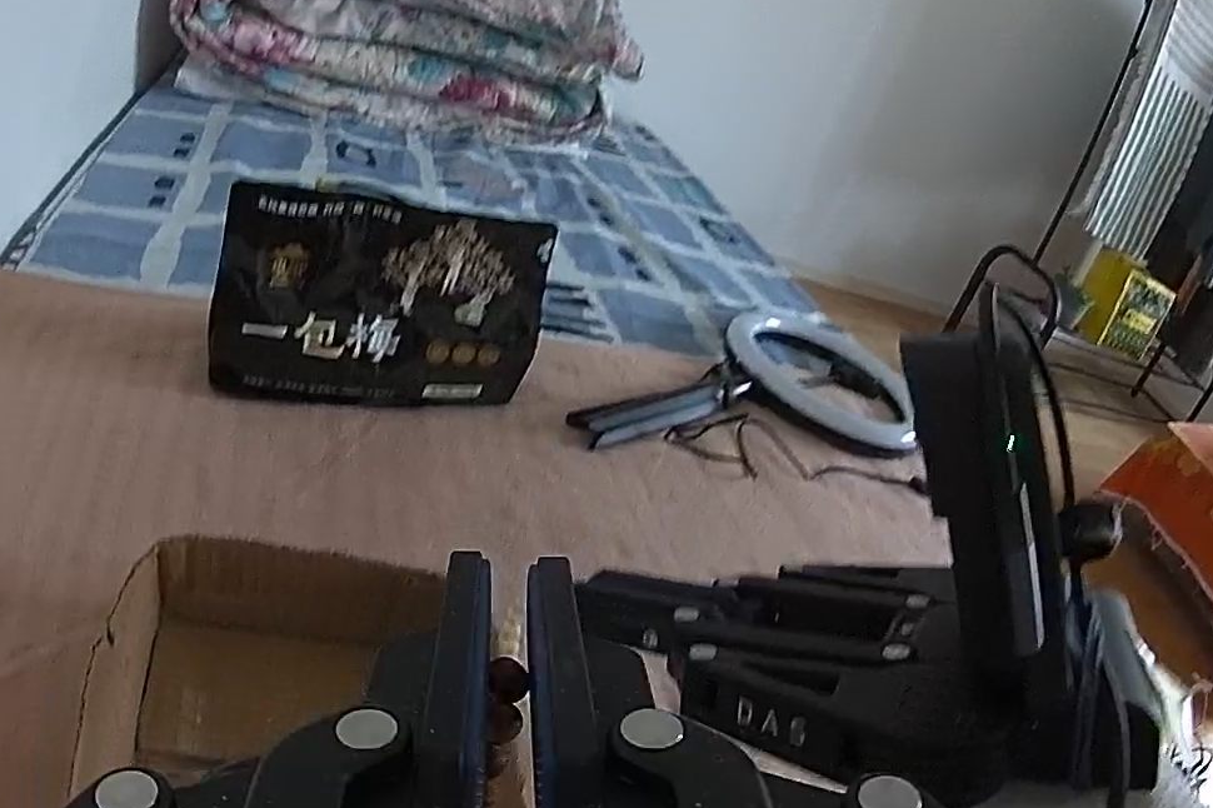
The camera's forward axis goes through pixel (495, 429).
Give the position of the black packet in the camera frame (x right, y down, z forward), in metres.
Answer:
(-0.107, -0.059, 0.511)
